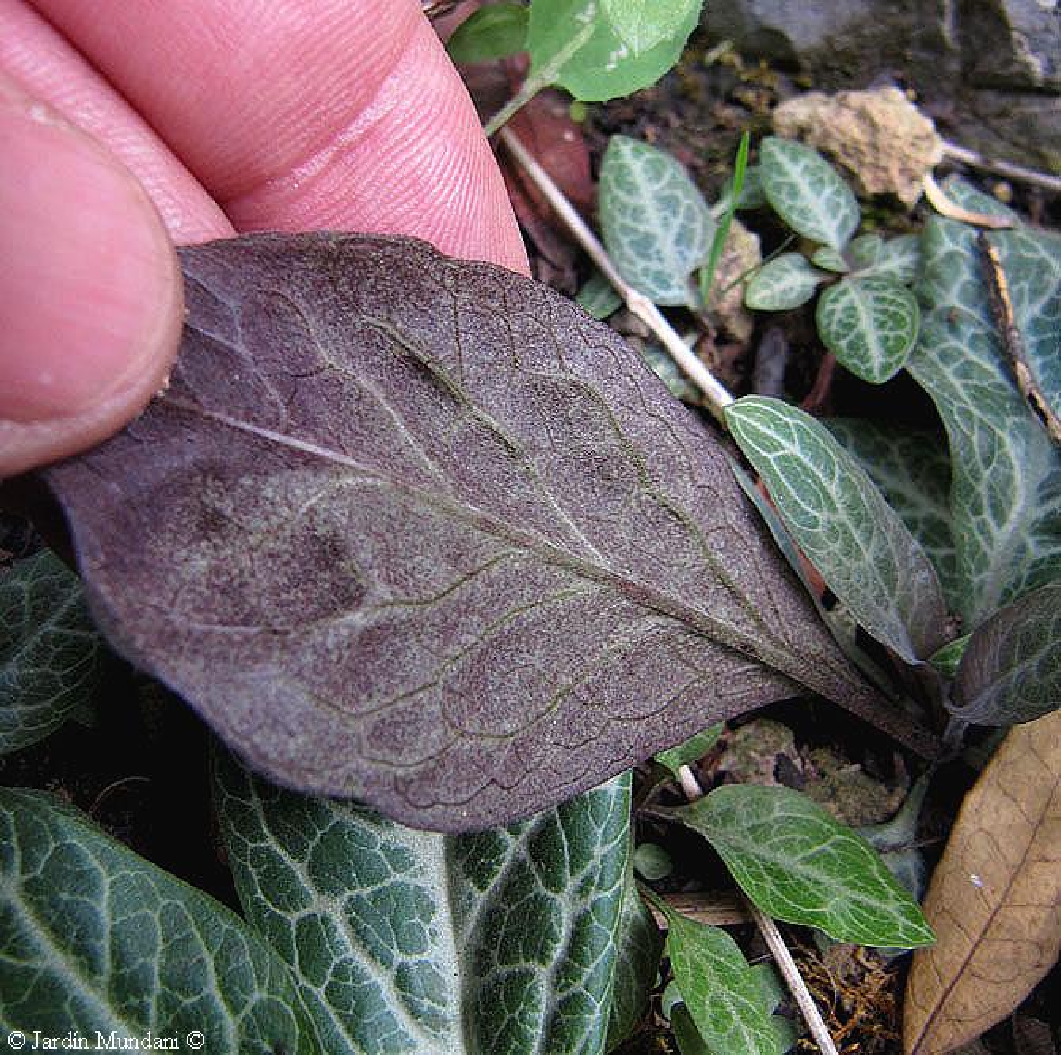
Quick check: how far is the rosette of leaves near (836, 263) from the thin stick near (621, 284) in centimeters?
1.9
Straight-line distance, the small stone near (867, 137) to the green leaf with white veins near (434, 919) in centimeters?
8.0
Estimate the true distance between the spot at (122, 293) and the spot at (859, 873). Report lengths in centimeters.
6.3
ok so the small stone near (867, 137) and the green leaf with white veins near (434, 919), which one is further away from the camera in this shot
small stone
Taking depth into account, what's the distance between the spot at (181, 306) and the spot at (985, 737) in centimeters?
6.9
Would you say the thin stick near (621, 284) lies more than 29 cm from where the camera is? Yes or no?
No.
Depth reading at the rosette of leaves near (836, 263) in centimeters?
13.8
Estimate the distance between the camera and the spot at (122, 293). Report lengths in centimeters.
9.1
